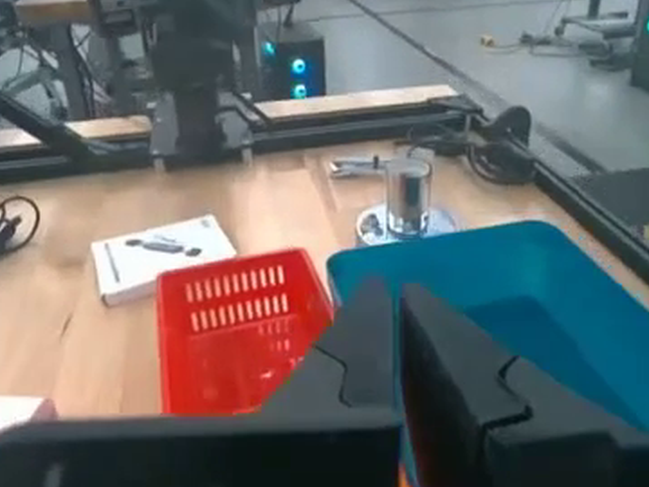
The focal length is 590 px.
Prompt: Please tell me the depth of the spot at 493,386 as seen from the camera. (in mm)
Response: 67

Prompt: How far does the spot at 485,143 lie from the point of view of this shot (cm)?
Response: 69.9

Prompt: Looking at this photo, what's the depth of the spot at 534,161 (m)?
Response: 0.645

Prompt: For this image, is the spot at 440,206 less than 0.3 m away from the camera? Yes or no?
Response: No.

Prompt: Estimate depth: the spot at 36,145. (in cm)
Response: 74.2

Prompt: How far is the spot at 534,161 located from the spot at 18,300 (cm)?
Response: 53.5

